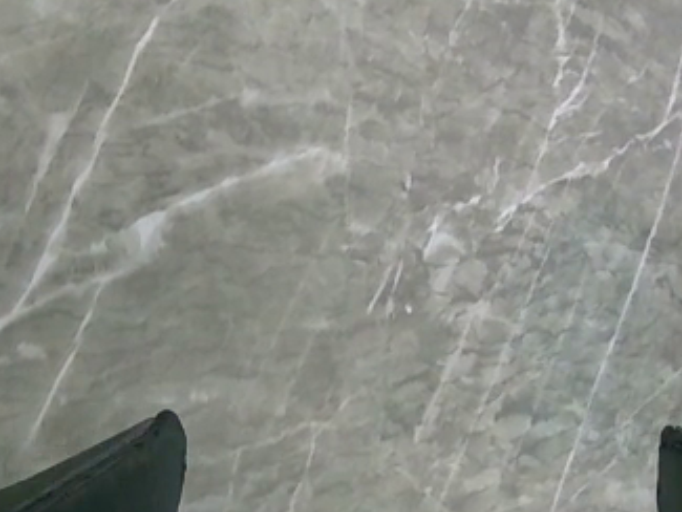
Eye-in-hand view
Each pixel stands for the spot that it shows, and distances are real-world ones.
Euclidean distance the spot at pixel (x=670, y=244) to the spot at pixel (x=483, y=208)	165 mm
estimated depth of the spot at pixel (x=212, y=265)	313 mm
camera range to the spot at pixel (x=670, y=244)	490 mm
larger camera distance the spot at pixel (x=483, y=208) or the spot at pixel (x=265, y=466)	The spot at pixel (x=483, y=208)
viewer distance to the spot at pixel (x=504, y=479)	396 mm
